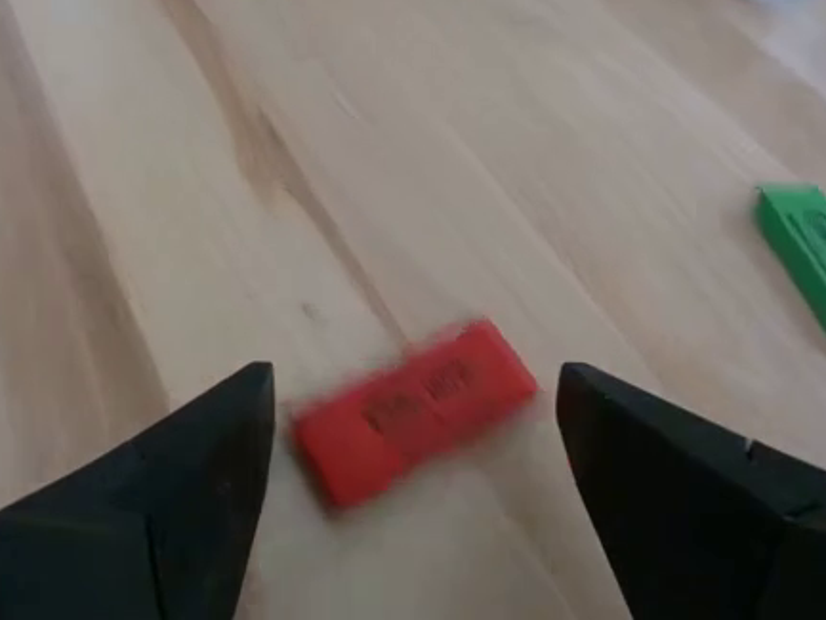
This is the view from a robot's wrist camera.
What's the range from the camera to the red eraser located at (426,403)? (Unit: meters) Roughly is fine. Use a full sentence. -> From where the picture was taken, the red eraser located at (426,403) is about 0.12 meters away.
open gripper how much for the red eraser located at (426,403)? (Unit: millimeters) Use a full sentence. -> The red eraser located at (426,403) has a width of 18 millimeters.
